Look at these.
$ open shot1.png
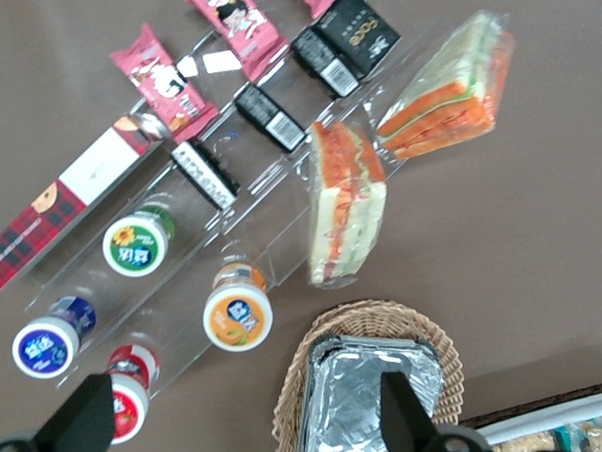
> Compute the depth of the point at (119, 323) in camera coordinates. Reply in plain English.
I'd say 58.9 centimeters.
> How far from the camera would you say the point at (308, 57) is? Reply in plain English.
42.5 centimeters, roughly.
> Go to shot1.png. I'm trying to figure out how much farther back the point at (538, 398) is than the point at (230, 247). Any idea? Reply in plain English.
The point at (538, 398) sits 9.4 centimeters further back.
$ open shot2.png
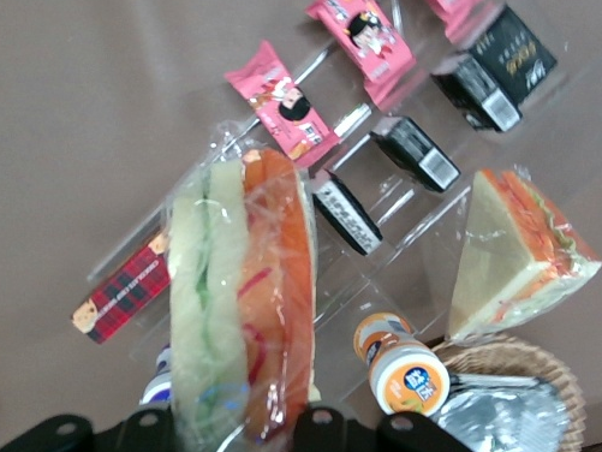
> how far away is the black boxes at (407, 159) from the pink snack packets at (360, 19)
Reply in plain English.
14.9 centimeters or so.
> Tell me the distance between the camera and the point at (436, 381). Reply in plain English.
Close to 34.0 centimeters.
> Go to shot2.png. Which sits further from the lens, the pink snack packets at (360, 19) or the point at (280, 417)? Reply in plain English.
The pink snack packets at (360, 19), I'd say.
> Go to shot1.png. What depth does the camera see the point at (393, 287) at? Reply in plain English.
The point at (393, 287) sits about 62.9 centimeters away.
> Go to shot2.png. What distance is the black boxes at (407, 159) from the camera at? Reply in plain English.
About 39.9 centimeters.
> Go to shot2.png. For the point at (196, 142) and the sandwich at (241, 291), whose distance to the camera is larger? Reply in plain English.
The point at (196, 142) sits farther back.
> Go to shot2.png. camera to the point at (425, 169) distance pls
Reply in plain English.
The depth is 39.8 centimeters.
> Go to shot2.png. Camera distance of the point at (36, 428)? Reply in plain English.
That's 10.3 centimeters.
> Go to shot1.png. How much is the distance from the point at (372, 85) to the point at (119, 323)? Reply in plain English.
The distance is about 43.9 centimeters.
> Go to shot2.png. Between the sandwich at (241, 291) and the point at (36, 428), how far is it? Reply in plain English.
approx 5.7 centimeters
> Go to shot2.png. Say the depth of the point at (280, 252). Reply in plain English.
It's about 13.2 centimeters away.
